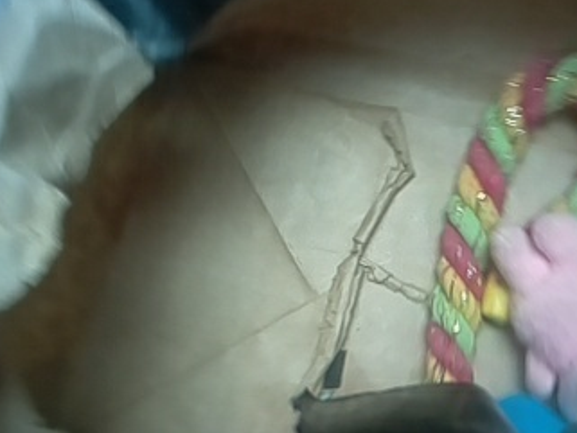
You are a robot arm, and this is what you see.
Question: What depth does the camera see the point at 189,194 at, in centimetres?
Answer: approximately 22.5 centimetres

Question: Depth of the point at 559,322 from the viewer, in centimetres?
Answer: approximately 16.7 centimetres

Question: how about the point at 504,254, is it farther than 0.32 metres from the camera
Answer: no

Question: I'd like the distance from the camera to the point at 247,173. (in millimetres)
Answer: approximately 222 millimetres

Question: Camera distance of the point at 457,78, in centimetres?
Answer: approximately 20.8 centimetres

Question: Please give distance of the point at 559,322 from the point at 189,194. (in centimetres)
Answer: approximately 13.6 centimetres

